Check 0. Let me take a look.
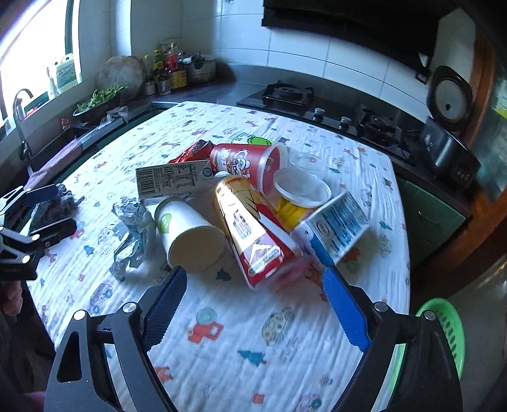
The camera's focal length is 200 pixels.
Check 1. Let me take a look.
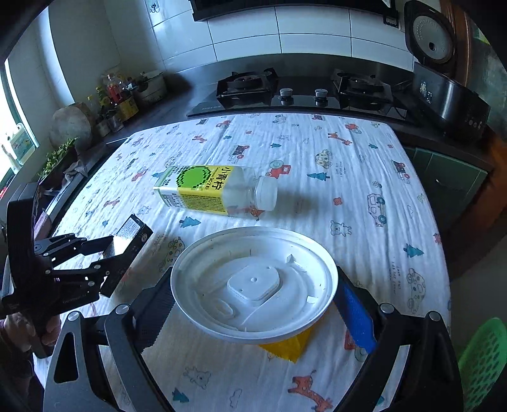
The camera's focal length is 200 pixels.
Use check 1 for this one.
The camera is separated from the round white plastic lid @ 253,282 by 11 cm.
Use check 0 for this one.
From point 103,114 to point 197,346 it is 96 cm.
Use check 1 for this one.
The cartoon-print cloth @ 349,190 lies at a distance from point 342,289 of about 18 cm.
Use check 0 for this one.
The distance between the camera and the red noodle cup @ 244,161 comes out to 28 cm.
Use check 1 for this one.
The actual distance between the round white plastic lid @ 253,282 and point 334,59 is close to 96 cm.
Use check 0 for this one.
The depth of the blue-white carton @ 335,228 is 23 cm.
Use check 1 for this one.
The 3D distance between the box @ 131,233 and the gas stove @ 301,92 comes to 64 cm.
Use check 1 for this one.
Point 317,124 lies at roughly 36 cm from the camera.
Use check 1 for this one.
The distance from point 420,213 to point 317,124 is 27 cm.
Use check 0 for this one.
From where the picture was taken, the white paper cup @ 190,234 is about 18 cm away.
